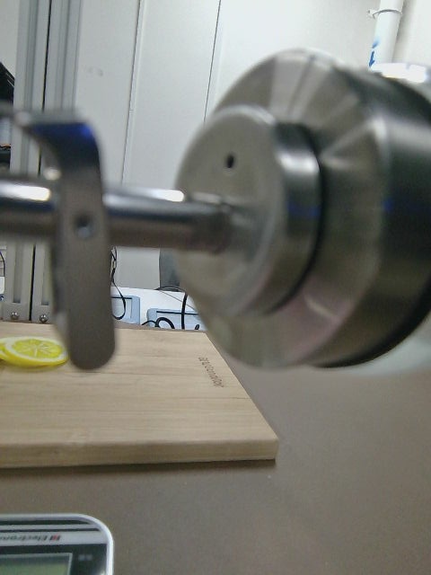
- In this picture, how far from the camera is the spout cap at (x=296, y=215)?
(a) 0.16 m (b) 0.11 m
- b
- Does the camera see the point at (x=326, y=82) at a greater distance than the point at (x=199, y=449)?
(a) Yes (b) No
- b
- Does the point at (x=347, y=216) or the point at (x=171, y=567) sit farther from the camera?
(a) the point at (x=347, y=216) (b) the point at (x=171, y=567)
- b
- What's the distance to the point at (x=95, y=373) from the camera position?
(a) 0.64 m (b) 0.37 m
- b
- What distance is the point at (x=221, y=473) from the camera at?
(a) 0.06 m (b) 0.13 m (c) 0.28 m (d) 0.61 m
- c
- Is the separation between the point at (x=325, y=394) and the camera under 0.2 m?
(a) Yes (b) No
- b
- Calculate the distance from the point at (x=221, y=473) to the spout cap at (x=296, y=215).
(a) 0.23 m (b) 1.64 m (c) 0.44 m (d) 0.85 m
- a
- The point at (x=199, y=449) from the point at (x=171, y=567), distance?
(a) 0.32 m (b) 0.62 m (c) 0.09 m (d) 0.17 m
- c
